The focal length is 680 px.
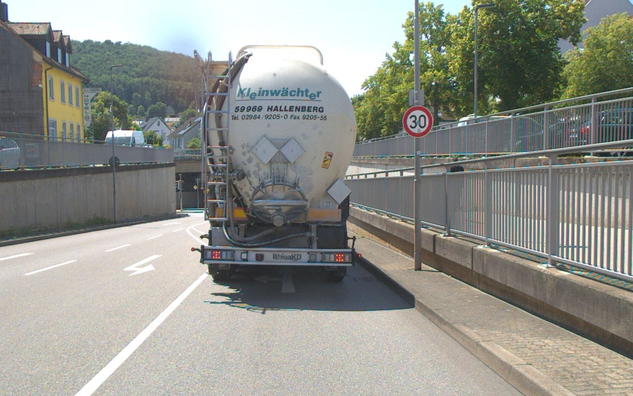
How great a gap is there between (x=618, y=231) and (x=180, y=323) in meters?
5.01

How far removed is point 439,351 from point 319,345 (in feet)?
4.09

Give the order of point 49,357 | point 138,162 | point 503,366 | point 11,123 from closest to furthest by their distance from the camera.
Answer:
point 503,366 → point 49,357 → point 138,162 → point 11,123

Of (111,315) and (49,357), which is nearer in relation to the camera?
(49,357)

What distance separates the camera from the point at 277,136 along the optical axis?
1008 centimetres

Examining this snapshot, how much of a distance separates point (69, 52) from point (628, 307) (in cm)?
5919

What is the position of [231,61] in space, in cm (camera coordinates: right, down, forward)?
(-134, -206, 1070)

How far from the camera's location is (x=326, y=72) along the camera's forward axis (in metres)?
10.5

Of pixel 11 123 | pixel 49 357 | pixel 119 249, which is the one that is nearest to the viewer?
pixel 49 357

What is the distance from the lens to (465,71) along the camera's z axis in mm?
27765

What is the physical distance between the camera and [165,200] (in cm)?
5574

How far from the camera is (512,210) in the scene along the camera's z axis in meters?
9.23

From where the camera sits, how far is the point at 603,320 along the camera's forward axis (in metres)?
6.33

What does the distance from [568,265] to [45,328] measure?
20.0 feet

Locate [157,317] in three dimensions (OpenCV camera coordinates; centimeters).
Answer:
(-206, 147, 871)

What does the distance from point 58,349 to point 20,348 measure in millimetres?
414

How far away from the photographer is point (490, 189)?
1015 cm

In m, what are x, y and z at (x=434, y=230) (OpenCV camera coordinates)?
(2.41, 0.63, 13.79)

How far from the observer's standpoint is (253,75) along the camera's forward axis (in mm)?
10278

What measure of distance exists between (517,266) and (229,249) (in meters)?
4.08

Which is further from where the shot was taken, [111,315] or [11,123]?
[11,123]

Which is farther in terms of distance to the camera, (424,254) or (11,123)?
(11,123)

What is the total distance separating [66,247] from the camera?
68.1 feet
